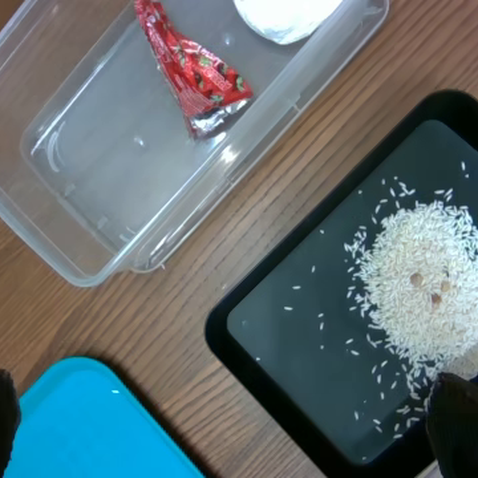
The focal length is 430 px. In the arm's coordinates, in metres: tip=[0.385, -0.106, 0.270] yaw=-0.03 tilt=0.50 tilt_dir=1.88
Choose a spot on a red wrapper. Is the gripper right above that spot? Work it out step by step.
Red wrapper: pixel (211, 88)
Going straight down, the gripper lands at: (280, 291)
Gap right in the image ~ -0.056 m
Gap up in the image ~ 0.170 m
Image right, in the arm's axes = (cos(yaw), sin(yaw)) = (cos(-0.03), sin(-0.03)) = (1.000, -0.030)
Image up, in the arm's axes = (-sin(yaw), cos(yaw)) = (0.030, 1.000)
Move = gap right * image right + gap up * image up = -0.056 * (1.000, -0.030) + 0.170 * (0.030, 1.000) = (-0.051, 0.172) m
Target = tip + move = (0.385, -0.106) + (-0.051, 0.172) = (0.334, 0.066) m
Distance to move = sqrt((-0.051)**2 + 0.172**2) = 0.179 m
Lined up (within 0.02 m)? 0.179 >= 0.02, so no
